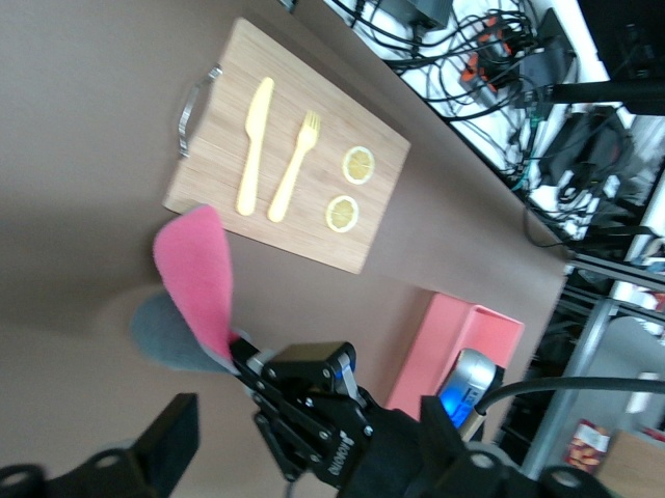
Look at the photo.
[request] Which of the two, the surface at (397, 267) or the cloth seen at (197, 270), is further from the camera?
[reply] the surface at (397, 267)
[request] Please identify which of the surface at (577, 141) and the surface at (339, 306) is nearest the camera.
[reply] the surface at (339, 306)
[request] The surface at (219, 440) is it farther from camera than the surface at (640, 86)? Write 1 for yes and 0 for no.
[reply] 0
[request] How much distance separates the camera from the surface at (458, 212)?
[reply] about 78.4 cm
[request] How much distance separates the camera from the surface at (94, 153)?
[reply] about 40.4 cm
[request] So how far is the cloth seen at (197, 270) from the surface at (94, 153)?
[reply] about 15.6 cm
